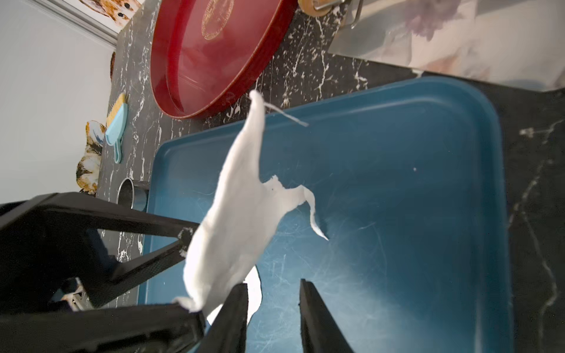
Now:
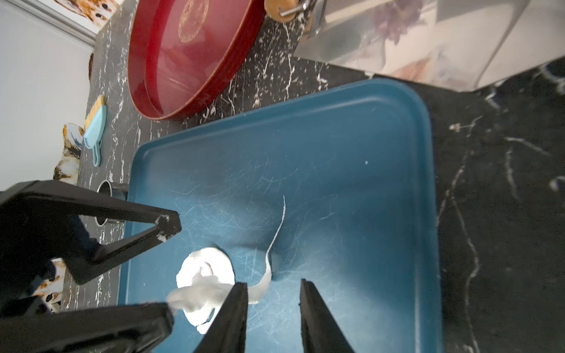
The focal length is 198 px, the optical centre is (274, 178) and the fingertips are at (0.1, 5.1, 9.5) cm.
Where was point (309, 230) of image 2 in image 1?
[346, 240]
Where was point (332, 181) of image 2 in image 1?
[373, 188]
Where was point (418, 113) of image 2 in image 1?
[484, 116]
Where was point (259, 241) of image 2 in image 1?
[288, 248]
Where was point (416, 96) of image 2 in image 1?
[482, 97]
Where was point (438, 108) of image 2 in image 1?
[505, 111]
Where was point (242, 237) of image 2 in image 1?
[269, 242]
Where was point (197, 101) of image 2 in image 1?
[221, 100]
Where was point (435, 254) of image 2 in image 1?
[506, 277]
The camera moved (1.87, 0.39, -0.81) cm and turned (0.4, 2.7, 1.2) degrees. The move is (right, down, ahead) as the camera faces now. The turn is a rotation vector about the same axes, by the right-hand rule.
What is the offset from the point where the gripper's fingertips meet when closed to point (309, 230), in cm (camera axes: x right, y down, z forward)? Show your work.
In image 1: (346, 240)
Lens distortion: small
With the camera's turn undone = (346, 240) rotated by (-0.4, -2.7, -1.2) degrees = (337, 239)
Shift in x = 337 − 309 = 28 px
Pixels from centre = 337 − 274 = 63 px
Depth = (focal length × move right − pixels from centre × move ahead) ÷ shift = (198 × 1.87 − 63 × (-0.81)) ÷ 28 = (370.26 − (-51.03)) ÷ 28 = 421.29 ÷ 28 = 15.0 cm
Right of the camera ≈ 2.7 cm
Down from the camera ≈ 3.7 cm
From the fingertips = (right, down, depth) − fingertips = (2.7, 3.7, 15.0) − (0.1, 5.1, 9.5) = (2.6, -1.4, 5.5) cm
Would closing now pinch that exact spot? no
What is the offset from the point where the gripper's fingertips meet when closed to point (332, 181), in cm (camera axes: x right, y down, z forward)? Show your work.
In image 1: (373, 188)
Lens distortion: small
With the camera's turn undone = (373, 188) rotated by (-0.4, -2.7, -1.2) degrees = (362, 187)
Shift in x = 362 − 332 = 30 px
Pixels from centre = 362 − 274 = 88 px
Depth = (focal length × move right − pixels from centre × move ahead) ÷ shift = (198 × 1.87 − 88 × (-0.81)) ÷ 30 = (370.26 − (-71.28)) ÷ 30 = 441.54 ÷ 30 = 14.7 cm
Right of the camera = (x − centre x) × depth ÷ focal length = (332 − 274) × 14.7 ÷ 198 = 4.3 cm
Down from the camera = (y − centre y) × depth ÷ focal length = (181 − 178) × 14.7 ÷ 198 = 0.2 cm
From the fingertips = (right, down, depth) − fingertips = (4.3, 0.2, 14.7) − (0.1, 5.1, 9.5) = (4.2, -4.9, 5.2) cm
Would closing now pinch that exact spot? no
